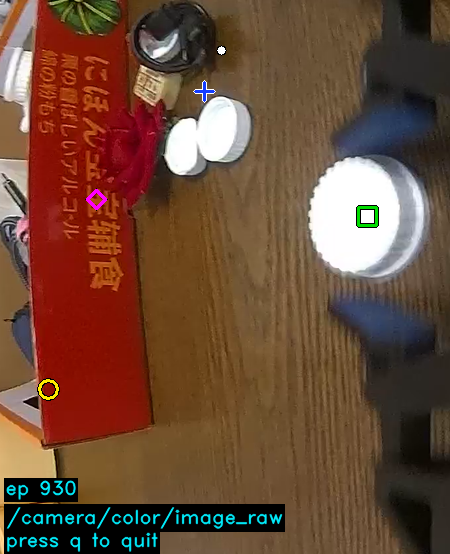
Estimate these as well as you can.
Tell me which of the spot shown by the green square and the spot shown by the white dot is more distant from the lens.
the spot shown by the white dot

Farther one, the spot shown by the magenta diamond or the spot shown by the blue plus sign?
the spot shown by the magenta diamond

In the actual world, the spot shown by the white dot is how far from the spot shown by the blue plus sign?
2.3 cm

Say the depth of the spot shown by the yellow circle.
25.3 cm

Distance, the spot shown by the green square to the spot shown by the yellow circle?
19.5 cm

